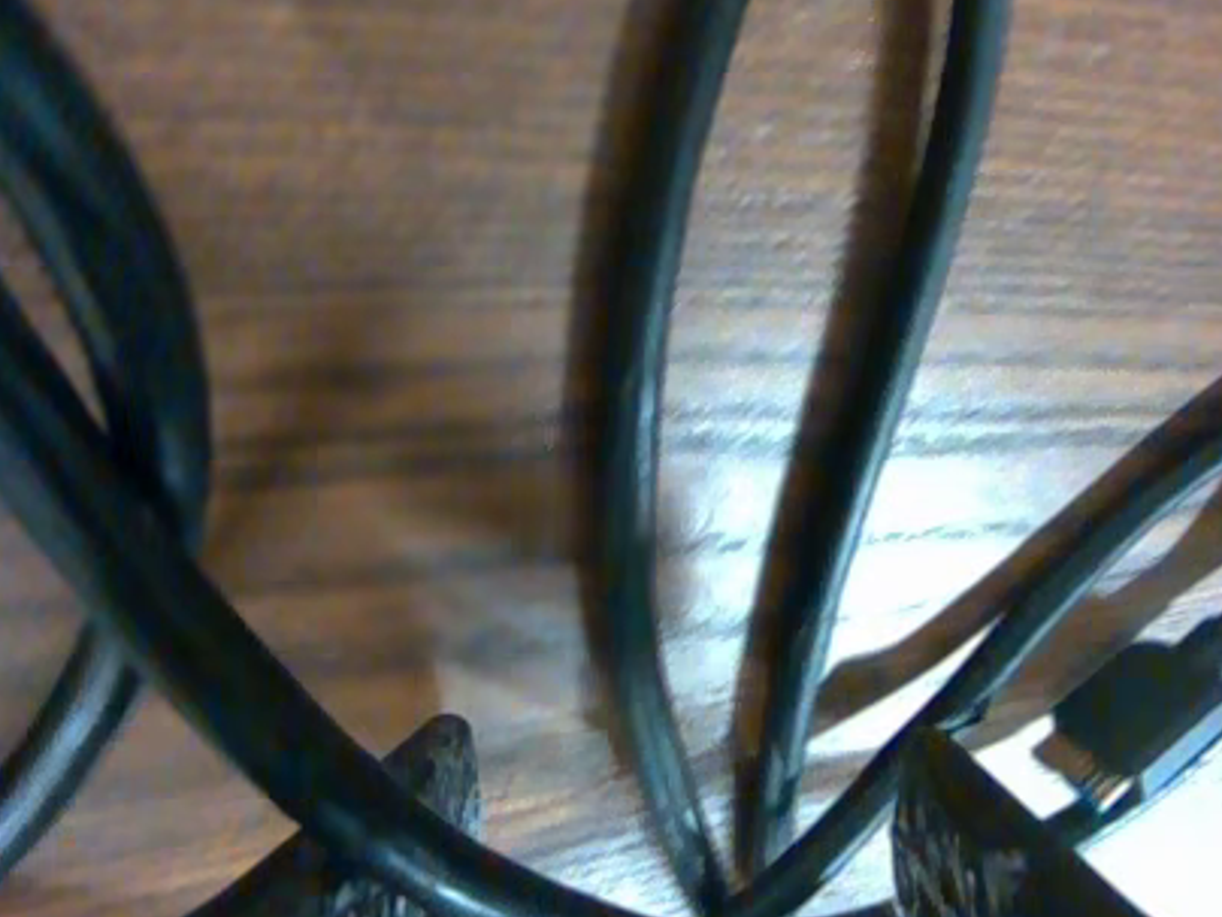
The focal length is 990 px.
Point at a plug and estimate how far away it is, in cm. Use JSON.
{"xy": [1144, 715], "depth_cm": 13.2}
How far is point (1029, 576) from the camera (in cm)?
12.9
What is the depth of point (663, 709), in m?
0.107
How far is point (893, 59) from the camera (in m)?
0.098
